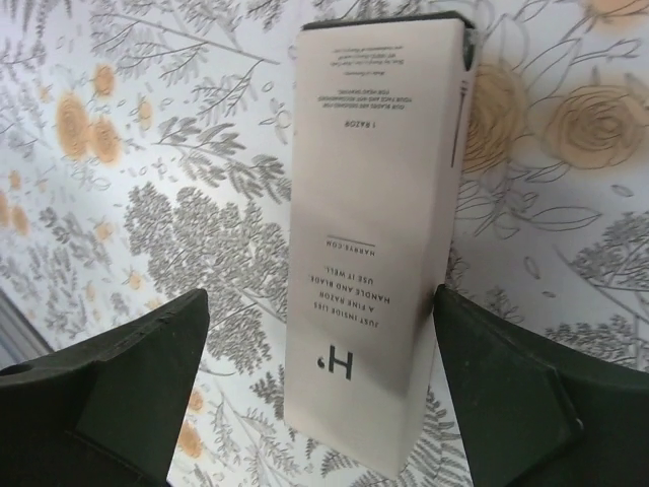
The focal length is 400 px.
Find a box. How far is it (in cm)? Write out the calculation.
Position in the image: (377, 244)
Edge pixels: (361, 463), (389, 19)
Span in the image = √((389 − 361)² + (463 − 19)²) = 445 px
Actual span ≈ 16.2 cm
Depth = focal length × actual span ÷ span in the image = 400 × 16.2 ÷ 445 = 14.6 cm
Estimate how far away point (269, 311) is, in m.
0.22
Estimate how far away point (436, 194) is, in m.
0.12
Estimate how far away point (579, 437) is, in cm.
6.5
